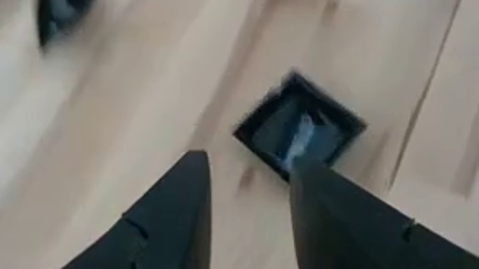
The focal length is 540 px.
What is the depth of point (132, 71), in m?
0.396
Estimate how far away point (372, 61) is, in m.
0.371
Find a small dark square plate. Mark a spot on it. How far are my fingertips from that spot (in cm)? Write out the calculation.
Where the fingertips would meet: at (255, 177), depth ≈ 11.0 cm
Small dark square plate: at (298, 126), depth ≈ 35.1 cm
Ahead = object depth − fingertip depth = 35.1 − 11.0 = 24.1 cm
Right of the fingertips ≈ 5.0 cm
Down from the fingertips ≈ 0.9 cm
Distance = √(ahead² + right² + down²) = √(24.1² + 5.0² + 0.9²) = 24.6 cm
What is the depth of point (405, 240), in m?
0.070
